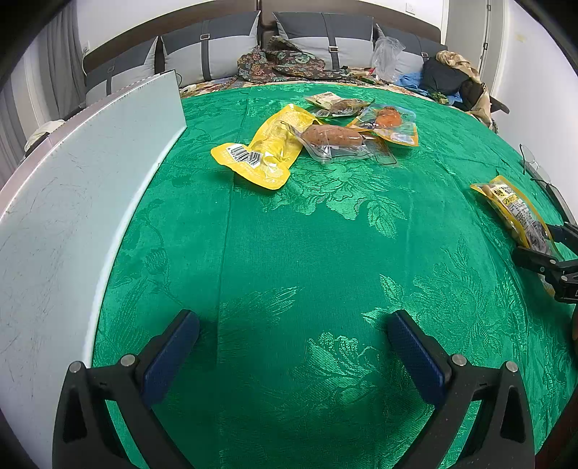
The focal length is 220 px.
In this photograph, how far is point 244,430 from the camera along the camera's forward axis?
78 millimetres

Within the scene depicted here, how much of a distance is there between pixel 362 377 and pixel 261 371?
5.1cm

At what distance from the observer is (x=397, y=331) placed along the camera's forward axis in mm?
96

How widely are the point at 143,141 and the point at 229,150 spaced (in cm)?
11.4

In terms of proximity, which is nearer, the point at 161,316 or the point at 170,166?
the point at 161,316

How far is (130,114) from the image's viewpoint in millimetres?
147

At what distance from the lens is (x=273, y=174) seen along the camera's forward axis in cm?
17.4

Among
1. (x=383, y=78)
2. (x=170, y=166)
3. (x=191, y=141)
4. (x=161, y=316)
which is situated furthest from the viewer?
(x=383, y=78)

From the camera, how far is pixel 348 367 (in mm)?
98

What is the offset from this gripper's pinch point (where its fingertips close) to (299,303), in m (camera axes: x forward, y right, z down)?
(-0.011, 0.004, -0.005)

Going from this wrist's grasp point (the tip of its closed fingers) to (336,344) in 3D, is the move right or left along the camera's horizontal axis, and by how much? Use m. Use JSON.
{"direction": "right", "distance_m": 0.023}

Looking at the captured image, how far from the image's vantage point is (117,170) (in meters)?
0.148

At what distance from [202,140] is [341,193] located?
7.57 inches

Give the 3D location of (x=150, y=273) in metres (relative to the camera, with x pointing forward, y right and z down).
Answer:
(0.130, -0.096, 0.017)

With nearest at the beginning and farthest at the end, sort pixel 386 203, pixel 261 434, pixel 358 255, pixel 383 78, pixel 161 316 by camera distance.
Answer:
pixel 261 434 < pixel 161 316 < pixel 358 255 < pixel 386 203 < pixel 383 78

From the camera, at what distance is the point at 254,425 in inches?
3.15

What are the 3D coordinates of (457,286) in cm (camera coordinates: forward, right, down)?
(12.1, 11.4, 2.7)

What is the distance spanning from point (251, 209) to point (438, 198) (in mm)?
171

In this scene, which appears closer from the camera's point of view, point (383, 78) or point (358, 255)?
point (358, 255)

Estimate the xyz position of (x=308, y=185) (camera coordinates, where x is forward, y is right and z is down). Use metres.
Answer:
(0.179, 0.014, -0.052)

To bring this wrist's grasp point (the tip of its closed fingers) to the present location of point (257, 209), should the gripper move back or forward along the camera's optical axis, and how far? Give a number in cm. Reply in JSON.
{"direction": "forward", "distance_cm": 3.2}

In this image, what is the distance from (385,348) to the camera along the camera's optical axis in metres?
0.102

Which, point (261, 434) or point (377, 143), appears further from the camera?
point (377, 143)

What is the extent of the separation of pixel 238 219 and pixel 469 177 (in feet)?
0.906

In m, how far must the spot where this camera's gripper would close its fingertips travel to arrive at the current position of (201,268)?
0.061

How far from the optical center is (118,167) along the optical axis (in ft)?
0.489

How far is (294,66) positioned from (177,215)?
1.020 m
